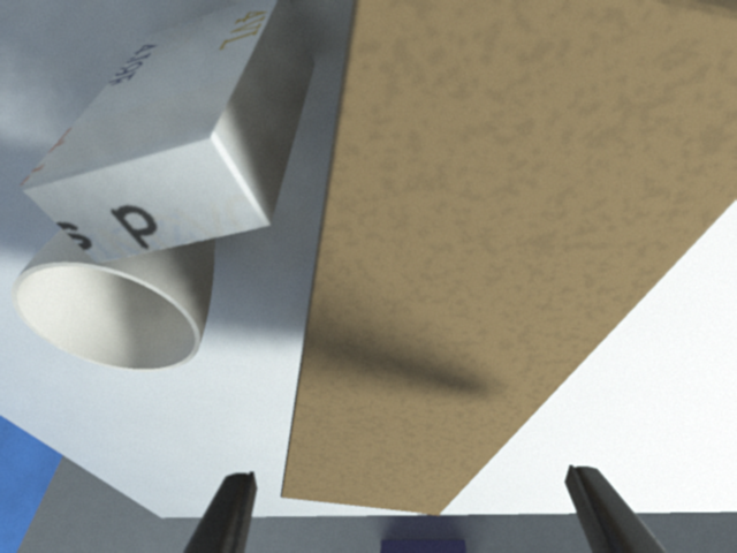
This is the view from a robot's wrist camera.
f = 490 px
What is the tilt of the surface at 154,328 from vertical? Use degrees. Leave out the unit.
7
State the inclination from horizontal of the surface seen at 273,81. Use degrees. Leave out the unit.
90
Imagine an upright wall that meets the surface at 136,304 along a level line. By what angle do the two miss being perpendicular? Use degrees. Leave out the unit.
80
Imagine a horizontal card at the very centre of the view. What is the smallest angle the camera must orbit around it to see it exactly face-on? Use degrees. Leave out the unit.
47
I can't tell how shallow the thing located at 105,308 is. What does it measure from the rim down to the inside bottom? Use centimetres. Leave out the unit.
5.3
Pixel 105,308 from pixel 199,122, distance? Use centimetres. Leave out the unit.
14.5
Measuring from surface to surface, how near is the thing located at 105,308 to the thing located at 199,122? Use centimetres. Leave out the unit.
3.2
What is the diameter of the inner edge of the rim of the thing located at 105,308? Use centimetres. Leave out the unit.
6.0
